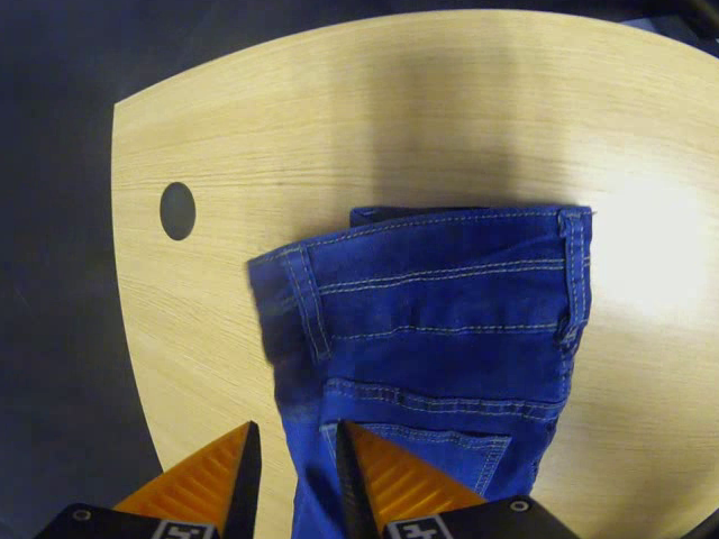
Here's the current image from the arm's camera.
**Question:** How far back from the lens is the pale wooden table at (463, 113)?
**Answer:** 17 cm

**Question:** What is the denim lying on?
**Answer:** A pale wooden table.

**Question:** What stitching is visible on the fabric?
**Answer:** The blue fabric has pale lines of stitching along its seams.

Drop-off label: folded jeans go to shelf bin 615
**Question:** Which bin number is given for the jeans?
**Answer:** The jeans go to bin 615.

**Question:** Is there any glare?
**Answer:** Yes, on the right of the table.

